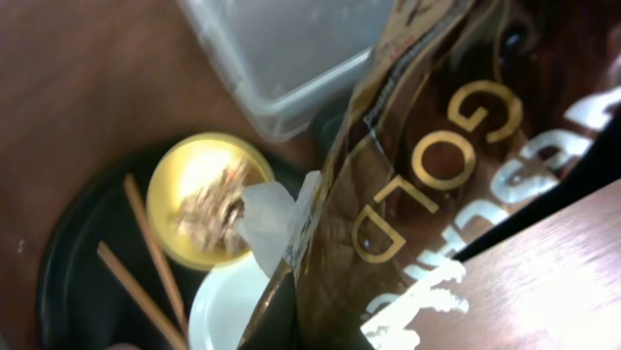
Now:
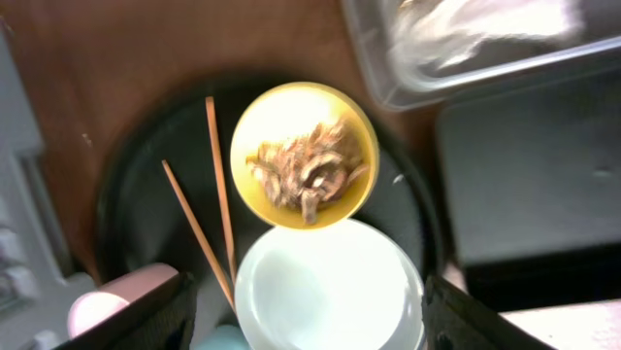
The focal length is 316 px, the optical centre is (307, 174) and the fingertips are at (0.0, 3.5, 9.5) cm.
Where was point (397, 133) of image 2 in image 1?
[293, 157]
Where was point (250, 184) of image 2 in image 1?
[178, 240]
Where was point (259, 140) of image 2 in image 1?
[178, 198]
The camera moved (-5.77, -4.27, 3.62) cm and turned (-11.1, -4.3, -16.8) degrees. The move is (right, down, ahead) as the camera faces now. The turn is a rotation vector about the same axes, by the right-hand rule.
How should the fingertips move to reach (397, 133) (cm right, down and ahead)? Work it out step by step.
Same point in image 1: (293, 157)
Lens distortion: small
Corrected for the turn = (293, 157) rotated by (11.1, 4.3, 16.8) degrees = (331, 95)
Disparity in x = 331 - 397 = -66 px
Pixels from centre = 331 - 307 = 24 px
Depth = (focal length * move right - pixels from centre * move ahead) / disparity = (316 * (-5.77) - 24 * 3.62) / (-66) = (-1823.32 - 86.88) / (-66) = -1910.2 / (-66) = 28.9 cm
Right of the camera = (x - centre x) * depth / focal length = (397 - 307) * 28.9 / 316 = 8.2 cm
Down from the camera = (y - centre y) * depth / focal length = (133 - 174) * 28.9 / 316 = -3.7 cm
From the fingertips = (right, down, depth) - fingertips = (8.2, -3.7, 28.9) - (0.0, 3.5, 9.5) = (8.2, -7.2, 19.4) cm
Would closing now pinch that exact spot? no
